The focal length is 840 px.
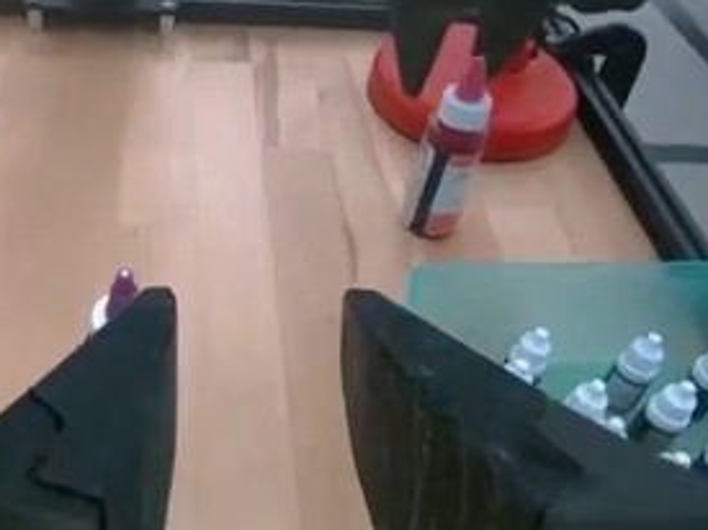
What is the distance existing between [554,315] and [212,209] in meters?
0.208

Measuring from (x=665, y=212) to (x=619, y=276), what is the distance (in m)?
0.137

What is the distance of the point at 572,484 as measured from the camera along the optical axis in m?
0.067

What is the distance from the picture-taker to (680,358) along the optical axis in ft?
1.618

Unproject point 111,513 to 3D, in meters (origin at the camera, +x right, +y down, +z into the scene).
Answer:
(-0.019, 0.019, 0.064)

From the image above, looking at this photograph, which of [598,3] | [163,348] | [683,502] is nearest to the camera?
[683,502]

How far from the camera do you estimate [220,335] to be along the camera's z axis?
1.490 feet

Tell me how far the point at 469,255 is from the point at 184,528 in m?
0.250

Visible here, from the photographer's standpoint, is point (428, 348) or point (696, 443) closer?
point (428, 348)

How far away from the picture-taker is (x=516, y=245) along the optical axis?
21.75 inches

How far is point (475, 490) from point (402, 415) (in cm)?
1.5

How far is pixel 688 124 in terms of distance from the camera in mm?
2337

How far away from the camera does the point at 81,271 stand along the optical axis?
0.467 m

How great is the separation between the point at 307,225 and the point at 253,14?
24.9 centimetres

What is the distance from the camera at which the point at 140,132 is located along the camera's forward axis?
0.567 metres

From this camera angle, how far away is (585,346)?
1.579 feet

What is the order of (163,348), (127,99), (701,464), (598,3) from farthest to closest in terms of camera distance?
(127,99) → (701,464) → (598,3) → (163,348)

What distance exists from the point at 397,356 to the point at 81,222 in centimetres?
44.0

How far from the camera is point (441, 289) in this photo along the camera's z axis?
43.1 centimetres

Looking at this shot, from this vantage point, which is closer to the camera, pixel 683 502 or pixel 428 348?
pixel 683 502

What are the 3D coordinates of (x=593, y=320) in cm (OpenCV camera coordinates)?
(11.9, 2.8, 47.1)

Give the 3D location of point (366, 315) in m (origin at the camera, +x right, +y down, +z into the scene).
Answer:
(0.001, 0.006, 0.101)

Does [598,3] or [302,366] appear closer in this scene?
[598,3]
